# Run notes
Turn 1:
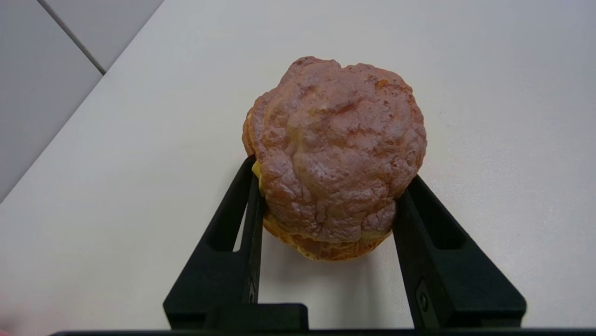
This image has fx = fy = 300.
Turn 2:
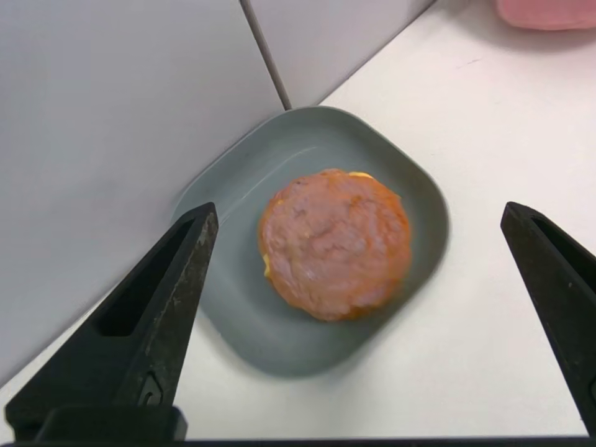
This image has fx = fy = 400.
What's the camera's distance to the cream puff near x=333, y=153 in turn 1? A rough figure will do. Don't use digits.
Four inches.
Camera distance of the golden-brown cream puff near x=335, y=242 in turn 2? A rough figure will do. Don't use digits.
Seven inches.
